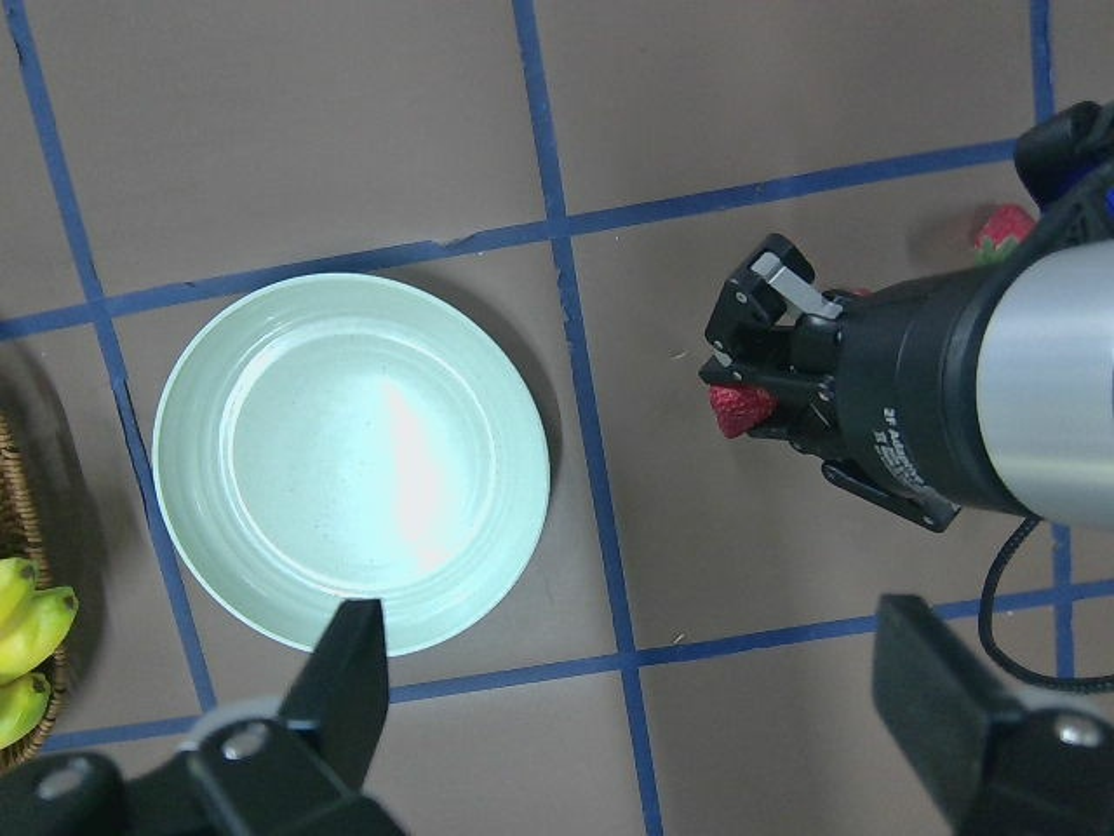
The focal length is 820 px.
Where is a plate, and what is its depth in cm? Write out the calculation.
Position in the image: (350, 439)
Endpoints: (153, 451), (549, 474)
Apparent size = sqrt((549 - 153)**2 + (474 - 451)**2) = 397 px
Physical size ~ 19.9 cm
Distance = focal length * physical size / apparent size = 820 * 19.9 / 397 = 41.1 cm
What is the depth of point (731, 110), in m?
0.392
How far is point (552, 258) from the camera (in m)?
0.408
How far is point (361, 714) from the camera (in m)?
0.128
